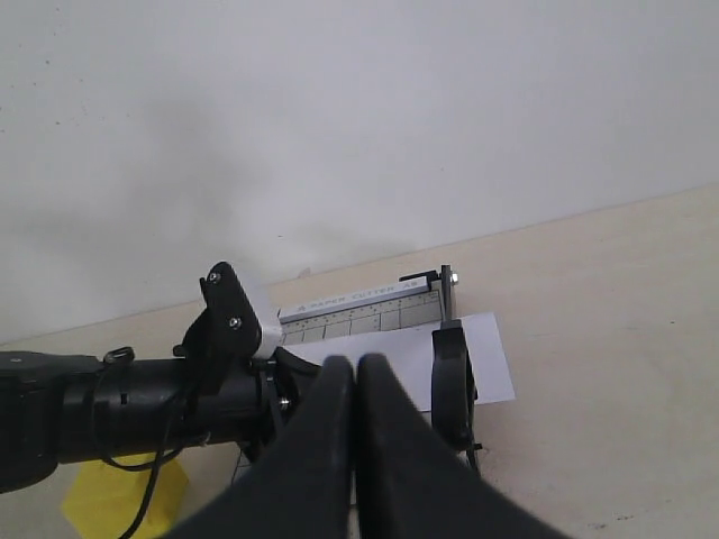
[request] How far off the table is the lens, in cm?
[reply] 34.4 cm.
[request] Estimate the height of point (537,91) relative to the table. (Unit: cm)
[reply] 16.2 cm.
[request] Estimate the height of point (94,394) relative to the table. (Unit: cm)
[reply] 18.5 cm.
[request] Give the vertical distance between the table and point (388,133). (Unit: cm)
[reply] 16.2 cm.
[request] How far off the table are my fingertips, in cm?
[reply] 26.4 cm.
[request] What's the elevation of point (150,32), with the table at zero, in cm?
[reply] 34.2 cm.
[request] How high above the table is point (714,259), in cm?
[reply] 0.0 cm.
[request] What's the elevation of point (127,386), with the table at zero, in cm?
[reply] 17.8 cm.
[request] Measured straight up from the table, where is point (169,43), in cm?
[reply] 32.5 cm.
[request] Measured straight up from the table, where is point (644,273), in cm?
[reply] 0.0 cm.
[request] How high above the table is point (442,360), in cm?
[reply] 13.3 cm.
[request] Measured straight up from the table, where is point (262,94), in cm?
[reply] 24.5 cm.
